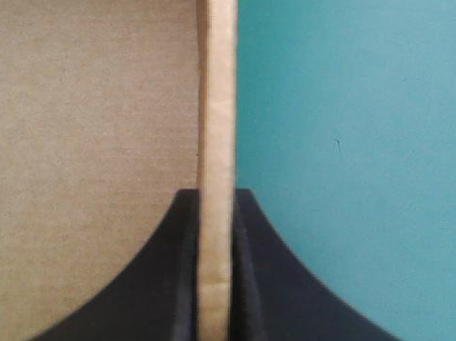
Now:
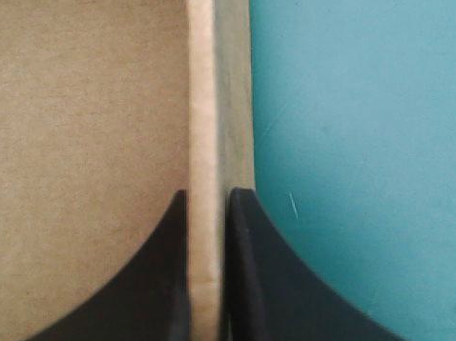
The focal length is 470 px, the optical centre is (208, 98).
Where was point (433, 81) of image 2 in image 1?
[305, 223]
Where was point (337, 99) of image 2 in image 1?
hidden
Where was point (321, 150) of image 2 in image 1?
hidden
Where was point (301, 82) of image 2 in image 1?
hidden
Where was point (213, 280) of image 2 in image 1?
moved
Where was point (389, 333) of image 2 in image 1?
on the gripper
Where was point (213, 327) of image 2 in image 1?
moved
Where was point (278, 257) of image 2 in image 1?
on the gripper
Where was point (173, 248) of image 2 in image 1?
on the gripper
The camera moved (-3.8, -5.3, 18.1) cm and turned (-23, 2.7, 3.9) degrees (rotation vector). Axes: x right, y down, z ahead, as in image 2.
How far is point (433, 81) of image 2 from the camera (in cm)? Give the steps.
In image 1: (305, 223)
Lens distortion: small
Without the rotation = (305, 223) rotated by (23, -2.7, -3.9) degrees = (282, 25)
Parallax in x = 282 - 433 = -151 px
Pixels from centre = 282 - 208 = 74 px
Depth = (focal length * move right - pixels from centre * move ahead) / parallax = (470 * (-3.8) - 74 * 18.1) / (-151) = (-1786 - 1339.4) / (-151) = -3125.4 / (-151) = 20.7 cm
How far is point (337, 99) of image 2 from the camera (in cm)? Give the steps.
In image 1: hidden, so can't triangulate
Depth by eye ~ 21.3 cm
